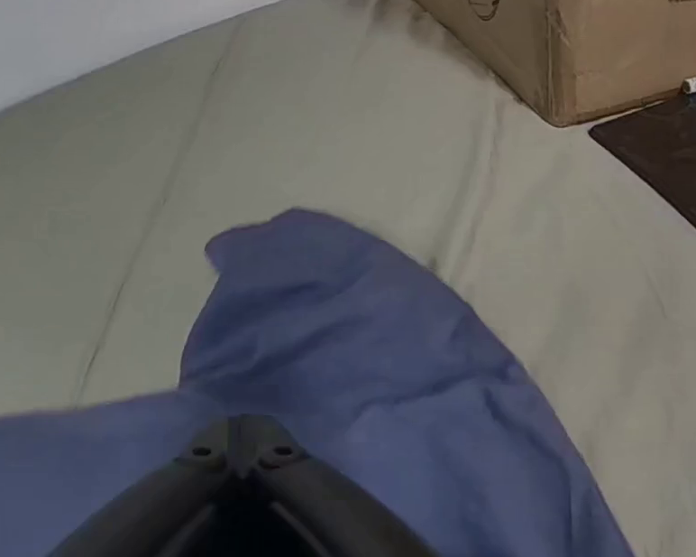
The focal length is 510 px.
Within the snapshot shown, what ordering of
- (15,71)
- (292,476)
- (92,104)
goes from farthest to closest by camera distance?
(15,71) > (92,104) > (292,476)

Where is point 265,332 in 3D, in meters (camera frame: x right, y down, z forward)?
(-0.052, 0.035, 0.326)

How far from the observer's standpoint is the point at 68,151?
60.1cm

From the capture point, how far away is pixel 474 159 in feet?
1.386

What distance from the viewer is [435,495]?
0.242 meters

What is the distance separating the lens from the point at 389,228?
1.267 feet

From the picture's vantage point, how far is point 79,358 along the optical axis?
1.148ft

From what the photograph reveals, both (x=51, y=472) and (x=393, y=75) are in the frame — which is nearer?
(x=51, y=472)

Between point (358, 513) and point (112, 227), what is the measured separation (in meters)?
0.450

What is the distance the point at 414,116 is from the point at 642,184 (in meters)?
0.224

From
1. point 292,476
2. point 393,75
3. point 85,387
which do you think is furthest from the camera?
point 393,75

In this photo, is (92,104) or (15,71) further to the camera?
(15,71)

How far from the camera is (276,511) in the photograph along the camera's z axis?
8.3 centimetres

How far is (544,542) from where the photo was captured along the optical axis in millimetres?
210

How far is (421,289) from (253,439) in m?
0.231

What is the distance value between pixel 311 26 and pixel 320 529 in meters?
0.753

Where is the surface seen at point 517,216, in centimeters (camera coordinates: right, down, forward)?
(12.6, -4.3, 36.9)

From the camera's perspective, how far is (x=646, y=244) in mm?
328

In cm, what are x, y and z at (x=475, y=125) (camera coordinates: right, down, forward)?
(12.2, -13.7, 45.5)

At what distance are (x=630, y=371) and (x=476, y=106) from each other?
300 millimetres

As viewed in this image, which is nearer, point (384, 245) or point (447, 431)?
point (447, 431)

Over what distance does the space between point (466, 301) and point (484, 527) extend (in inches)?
5.45

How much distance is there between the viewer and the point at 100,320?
375 millimetres
